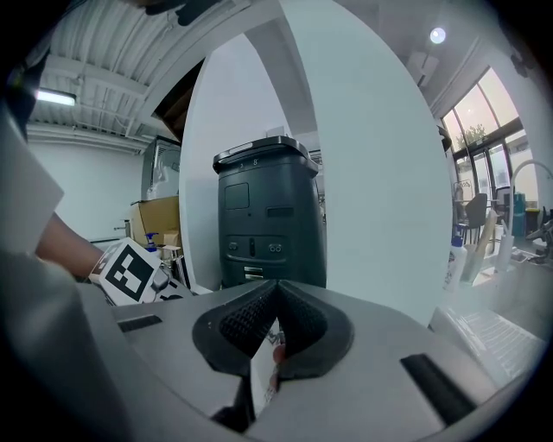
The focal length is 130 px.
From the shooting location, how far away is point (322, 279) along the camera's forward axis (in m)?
0.647

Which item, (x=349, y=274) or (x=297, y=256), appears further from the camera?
(x=297, y=256)

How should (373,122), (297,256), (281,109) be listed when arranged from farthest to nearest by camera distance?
(281,109)
(297,256)
(373,122)

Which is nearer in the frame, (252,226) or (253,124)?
(252,226)

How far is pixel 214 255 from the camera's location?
0.865m

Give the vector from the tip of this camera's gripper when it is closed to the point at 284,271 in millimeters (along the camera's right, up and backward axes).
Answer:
(40, -191, -464)

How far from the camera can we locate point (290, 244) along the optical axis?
0.565 meters

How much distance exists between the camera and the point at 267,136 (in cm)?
171.1

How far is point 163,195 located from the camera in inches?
47.43

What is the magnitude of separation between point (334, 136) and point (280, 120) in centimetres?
288.4

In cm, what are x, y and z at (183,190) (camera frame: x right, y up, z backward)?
(-57.3, 17.0, -69.1)

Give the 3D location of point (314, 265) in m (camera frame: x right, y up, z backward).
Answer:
(0.181, -0.234, -0.609)

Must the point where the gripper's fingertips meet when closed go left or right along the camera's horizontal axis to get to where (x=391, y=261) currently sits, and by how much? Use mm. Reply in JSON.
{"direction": "right", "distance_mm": 174}

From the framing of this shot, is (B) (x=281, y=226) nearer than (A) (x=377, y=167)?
No

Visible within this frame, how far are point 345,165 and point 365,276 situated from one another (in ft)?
0.554

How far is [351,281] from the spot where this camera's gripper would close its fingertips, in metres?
0.146

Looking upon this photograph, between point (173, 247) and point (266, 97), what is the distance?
2583 mm

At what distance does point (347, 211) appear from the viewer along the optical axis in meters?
0.173

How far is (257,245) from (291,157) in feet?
1.442

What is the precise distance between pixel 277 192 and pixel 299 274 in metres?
0.387

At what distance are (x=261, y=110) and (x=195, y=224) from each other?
1.846 metres

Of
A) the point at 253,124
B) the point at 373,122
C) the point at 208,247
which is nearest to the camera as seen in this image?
the point at 373,122

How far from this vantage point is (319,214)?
65.4 cm

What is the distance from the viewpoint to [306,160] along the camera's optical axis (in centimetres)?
59.9

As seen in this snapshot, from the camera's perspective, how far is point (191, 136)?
684 mm

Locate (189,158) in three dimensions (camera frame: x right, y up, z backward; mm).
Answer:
(-554, 378, -693)

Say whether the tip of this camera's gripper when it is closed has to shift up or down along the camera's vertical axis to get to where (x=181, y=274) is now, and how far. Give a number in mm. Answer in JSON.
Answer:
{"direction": "down", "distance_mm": 83}
